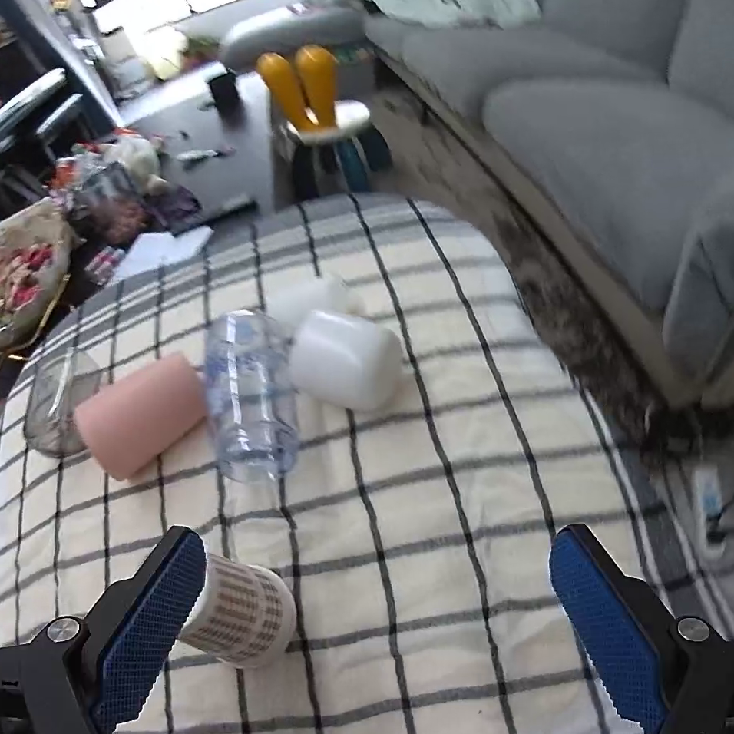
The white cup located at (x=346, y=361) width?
8.0 cm
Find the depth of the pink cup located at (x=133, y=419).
33.3 cm
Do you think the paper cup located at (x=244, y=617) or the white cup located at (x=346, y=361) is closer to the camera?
the paper cup
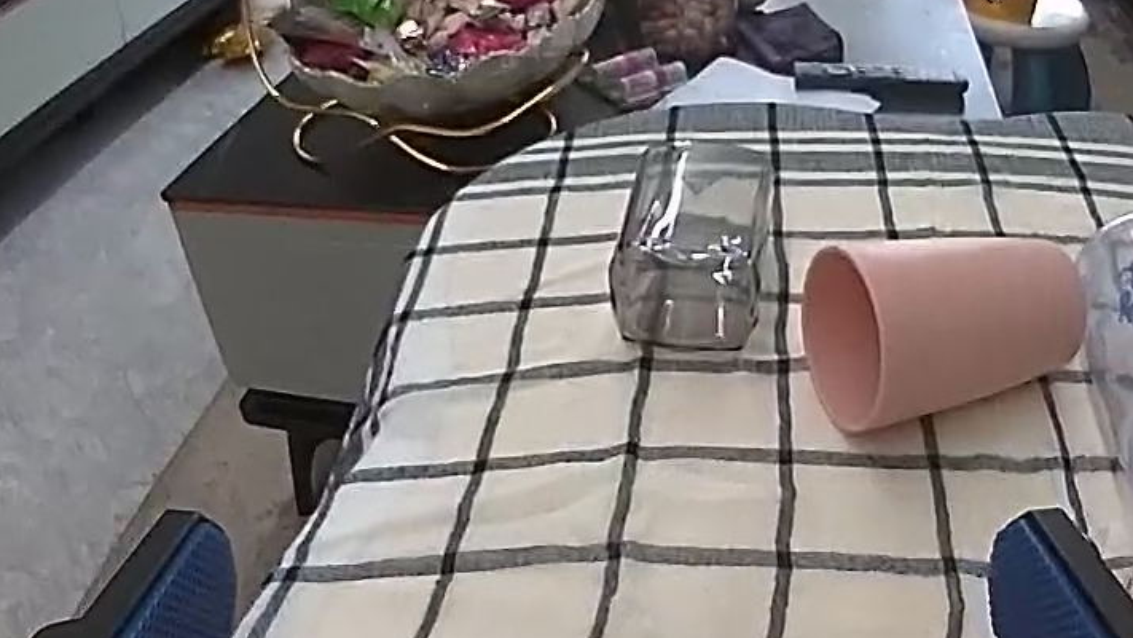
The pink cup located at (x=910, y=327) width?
6.6 cm
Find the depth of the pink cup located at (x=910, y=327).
34.8 cm
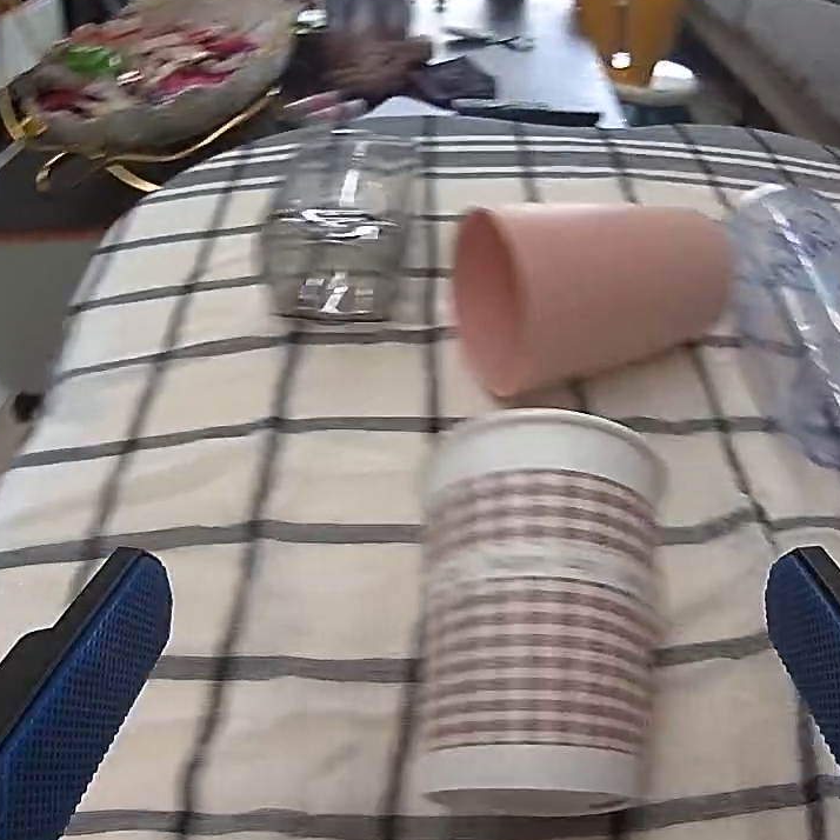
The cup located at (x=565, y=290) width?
6.4 cm
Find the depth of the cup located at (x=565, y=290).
25.3 cm
